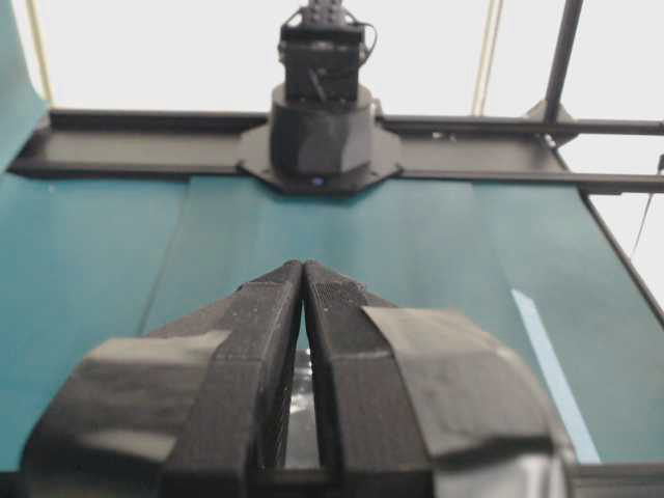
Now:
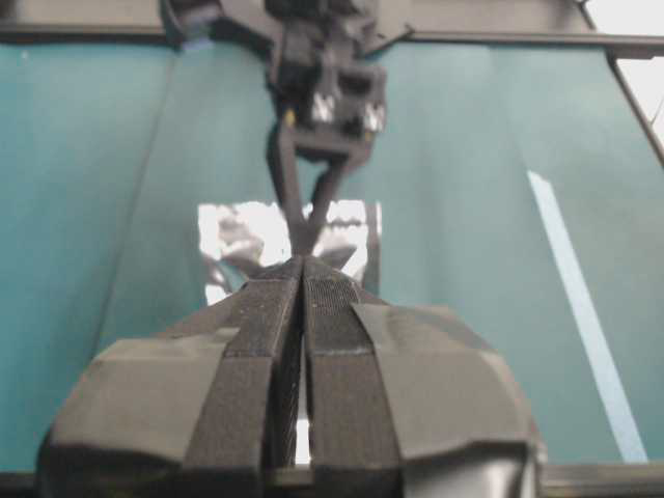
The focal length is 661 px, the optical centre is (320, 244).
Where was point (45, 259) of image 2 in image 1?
[60, 362]
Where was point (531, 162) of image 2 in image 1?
[514, 279]
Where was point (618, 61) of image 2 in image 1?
[591, 197]
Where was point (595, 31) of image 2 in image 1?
[567, 171]
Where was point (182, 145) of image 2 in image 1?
[192, 264]
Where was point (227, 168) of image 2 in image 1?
[233, 284]
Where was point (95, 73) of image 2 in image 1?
[115, 203]
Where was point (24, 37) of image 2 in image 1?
[51, 174]
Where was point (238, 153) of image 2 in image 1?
[243, 271]
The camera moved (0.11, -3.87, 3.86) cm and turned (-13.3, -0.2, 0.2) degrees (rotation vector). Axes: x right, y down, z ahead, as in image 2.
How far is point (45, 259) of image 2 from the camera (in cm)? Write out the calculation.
Match in image 1: (60, 362)
Lens distortion: small
Without the rotation = (60, 362) rotated by (13.3, 0.2, -0.2) degrees = (66, 208)
Shift in y = 208 - 259 = -51 px
Pixels from centre = 208 - 244 = -36 px
Depth = (focal length × move down - pixels from centre × move ahead) / shift = (661 × (-3.87) - (-36) × 3.86) / (-51) = (-2558.07 - (-138.96)) / (-51) = -2419.11 / (-51) = 47.4 cm
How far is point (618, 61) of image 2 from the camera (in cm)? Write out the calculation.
Match in image 1: (591, 197)
Lens distortion: small
Without the rotation = (591, 197) rotated by (13.3, 0.2, -0.2) degrees = (606, 36)
Shift in y = 36 - 61 = -25 px
Pixels from centre = 36 - 244 = -208 px
Depth = (focal length × move down - pixels from centre × move ahead) / shift = (661 × (-3.87) - (-208) × 3.86) / (-25) = (-2558.07 - (-802.88)) / (-25) = -1755.19 / (-25) = 70.2 cm
